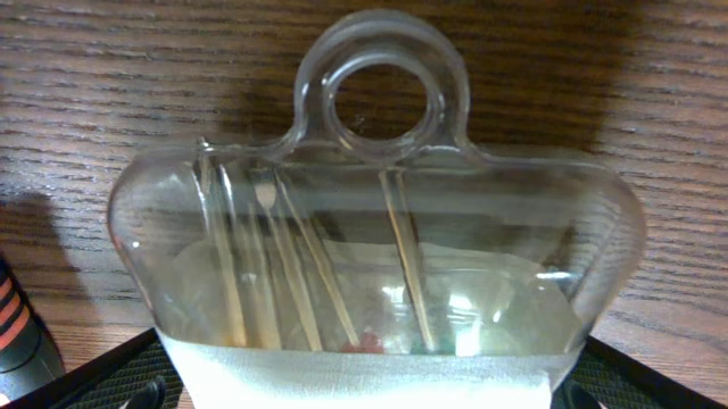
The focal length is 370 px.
**Question:** Gripper-to-orange strip at (16, 302) alignment offset, please. Answer in millimeters.
**Answer:** left by 81 mm; up by 14 mm

